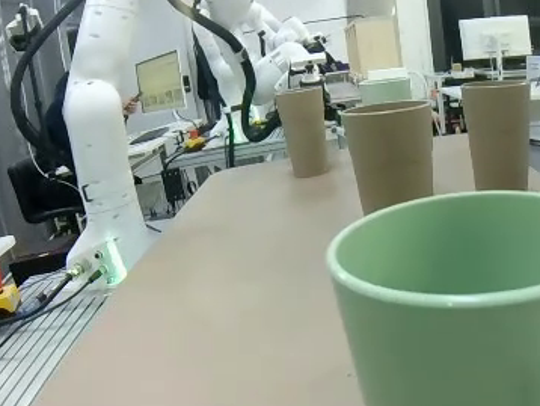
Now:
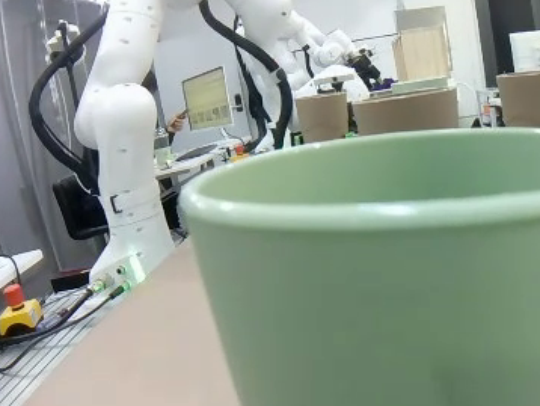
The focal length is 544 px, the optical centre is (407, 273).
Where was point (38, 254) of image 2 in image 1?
[11, 239]
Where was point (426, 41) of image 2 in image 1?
[380, 31]
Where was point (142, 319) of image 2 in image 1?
[145, 302]
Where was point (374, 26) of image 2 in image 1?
[325, 9]
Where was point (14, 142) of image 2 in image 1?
out of view
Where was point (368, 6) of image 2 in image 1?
out of view
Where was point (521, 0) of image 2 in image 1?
out of view
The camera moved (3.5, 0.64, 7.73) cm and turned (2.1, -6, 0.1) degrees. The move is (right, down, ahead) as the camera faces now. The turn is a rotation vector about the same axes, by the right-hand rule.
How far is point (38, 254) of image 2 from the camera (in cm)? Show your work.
Match in image 1: (11, 239)
Lens distortion: too large to triangulate
Estimated depth ≈ 108.0 cm
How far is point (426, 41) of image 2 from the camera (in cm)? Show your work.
Match in image 1: (380, 31)
Lens distortion: too large to triangulate
Estimated depth ≈ 230.4 cm
